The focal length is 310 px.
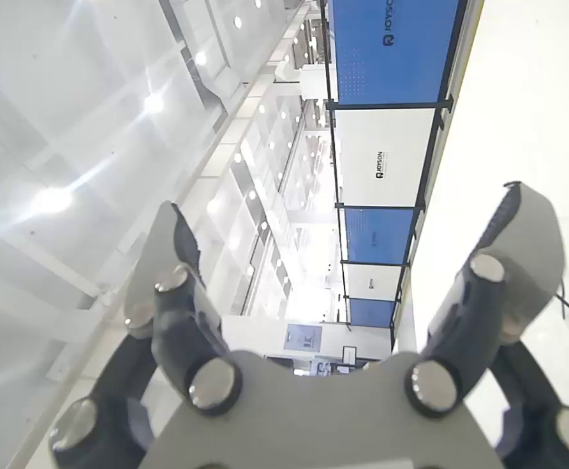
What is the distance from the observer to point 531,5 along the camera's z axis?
7.42 inches

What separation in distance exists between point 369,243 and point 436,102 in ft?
7.089

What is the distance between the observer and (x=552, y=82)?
178 mm

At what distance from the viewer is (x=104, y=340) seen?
5.349 metres

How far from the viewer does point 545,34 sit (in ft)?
0.580

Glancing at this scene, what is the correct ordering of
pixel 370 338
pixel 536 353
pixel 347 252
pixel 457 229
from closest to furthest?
pixel 536 353
pixel 457 229
pixel 347 252
pixel 370 338

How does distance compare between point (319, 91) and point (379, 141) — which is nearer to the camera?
point (379, 141)

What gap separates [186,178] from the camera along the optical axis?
6398 mm

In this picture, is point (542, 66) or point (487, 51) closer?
point (542, 66)

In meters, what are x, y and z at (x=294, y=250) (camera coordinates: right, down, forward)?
(0.397, 0.313, 7.618)

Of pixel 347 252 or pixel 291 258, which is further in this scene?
pixel 291 258

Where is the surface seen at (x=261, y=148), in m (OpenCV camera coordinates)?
(-0.494, -2.348, 7.472)

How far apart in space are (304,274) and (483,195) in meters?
7.103

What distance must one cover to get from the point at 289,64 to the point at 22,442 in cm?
827.4

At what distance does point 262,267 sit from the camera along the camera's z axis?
7.532 m

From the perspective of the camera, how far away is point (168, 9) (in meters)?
4.774

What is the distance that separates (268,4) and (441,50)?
705.4cm

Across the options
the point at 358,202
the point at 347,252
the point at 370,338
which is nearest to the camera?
the point at 358,202

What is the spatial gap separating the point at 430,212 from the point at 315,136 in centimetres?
727.3

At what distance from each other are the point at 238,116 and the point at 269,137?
99.0 cm

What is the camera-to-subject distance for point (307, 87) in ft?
22.858

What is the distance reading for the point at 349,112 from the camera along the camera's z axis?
2501 millimetres

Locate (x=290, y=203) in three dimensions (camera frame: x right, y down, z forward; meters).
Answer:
(0.291, -0.903, 7.576)
